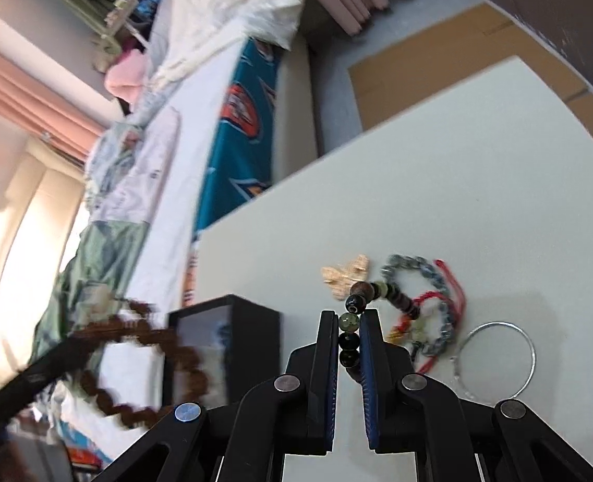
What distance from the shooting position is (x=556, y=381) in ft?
0.400

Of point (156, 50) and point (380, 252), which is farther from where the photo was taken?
point (156, 50)

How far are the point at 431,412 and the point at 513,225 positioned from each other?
6.57 inches

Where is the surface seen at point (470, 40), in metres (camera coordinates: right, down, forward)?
(0.581, -0.711, 0.844)

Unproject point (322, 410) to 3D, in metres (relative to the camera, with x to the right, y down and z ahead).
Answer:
(0.005, 0.043, 0.073)

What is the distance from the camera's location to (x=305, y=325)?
262 millimetres

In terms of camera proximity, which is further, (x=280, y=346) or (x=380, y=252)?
(x=280, y=346)

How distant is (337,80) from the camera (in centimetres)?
124.4

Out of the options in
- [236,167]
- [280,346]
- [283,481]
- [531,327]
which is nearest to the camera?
[531,327]

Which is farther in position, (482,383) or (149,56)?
(149,56)

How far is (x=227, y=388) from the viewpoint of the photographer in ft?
0.691

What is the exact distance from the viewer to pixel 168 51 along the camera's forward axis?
1355 millimetres

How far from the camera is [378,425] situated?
6.6cm

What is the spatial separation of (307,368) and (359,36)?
1.604m

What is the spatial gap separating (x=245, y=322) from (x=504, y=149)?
0.241 m

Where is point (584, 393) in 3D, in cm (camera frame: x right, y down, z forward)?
(15.1, 8.5, 10.6)

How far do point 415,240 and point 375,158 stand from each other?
97mm

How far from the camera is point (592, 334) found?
116 millimetres

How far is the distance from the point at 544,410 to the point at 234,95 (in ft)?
2.512

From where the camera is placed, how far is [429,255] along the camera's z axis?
8.34 inches

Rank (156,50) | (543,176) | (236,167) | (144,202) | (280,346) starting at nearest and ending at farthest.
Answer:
(543,176) → (280,346) → (236,167) → (144,202) → (156,50)

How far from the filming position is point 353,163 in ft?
0.987

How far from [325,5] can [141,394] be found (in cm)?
145.0
